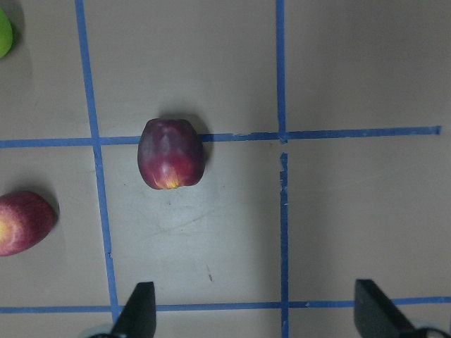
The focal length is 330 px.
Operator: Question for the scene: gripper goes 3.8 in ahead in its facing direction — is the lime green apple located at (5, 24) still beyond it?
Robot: yes
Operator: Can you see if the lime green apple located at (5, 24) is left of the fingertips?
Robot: yes
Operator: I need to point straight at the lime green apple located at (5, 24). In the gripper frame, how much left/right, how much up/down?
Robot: left: 10.6 in, up: 7.8 in
